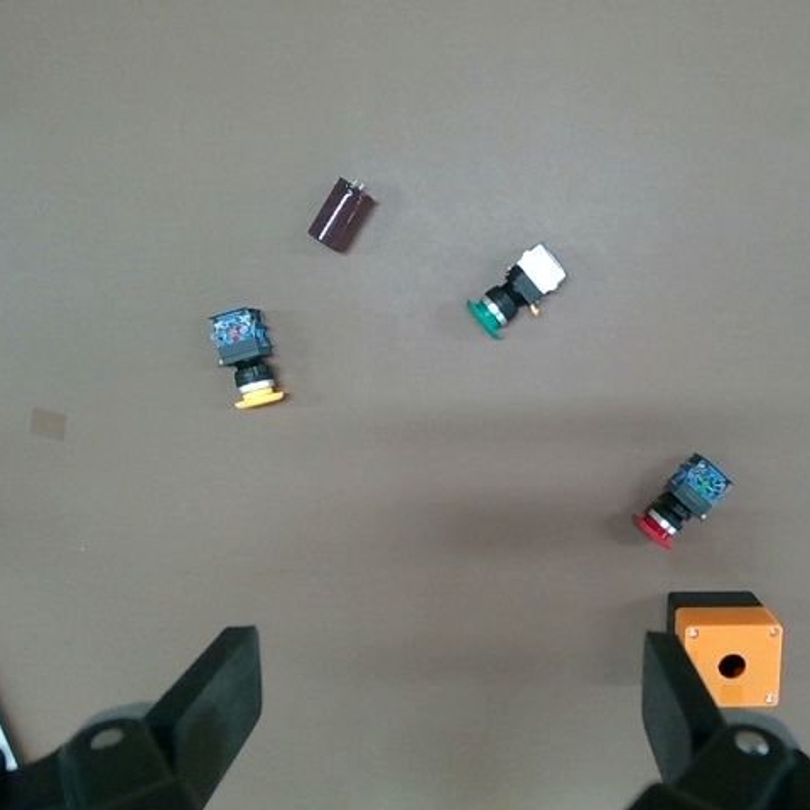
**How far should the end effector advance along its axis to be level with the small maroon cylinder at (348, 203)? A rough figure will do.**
37 centimetres

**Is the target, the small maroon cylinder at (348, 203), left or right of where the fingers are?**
left

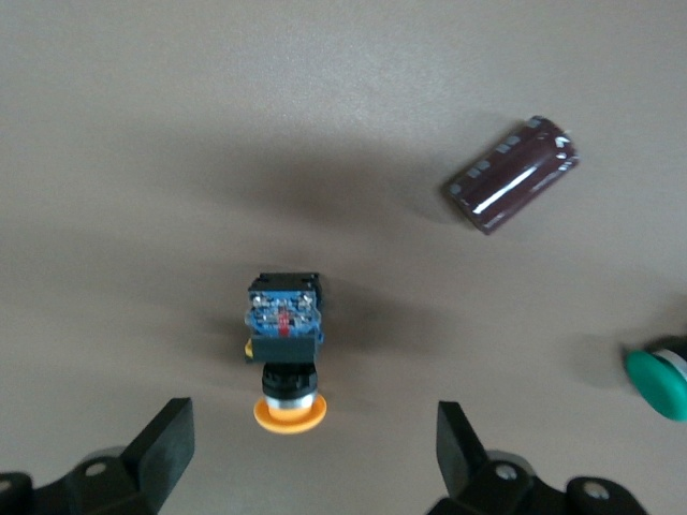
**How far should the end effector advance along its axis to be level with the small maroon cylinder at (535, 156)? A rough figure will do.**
3 centimetres

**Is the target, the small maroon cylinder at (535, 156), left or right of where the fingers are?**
right

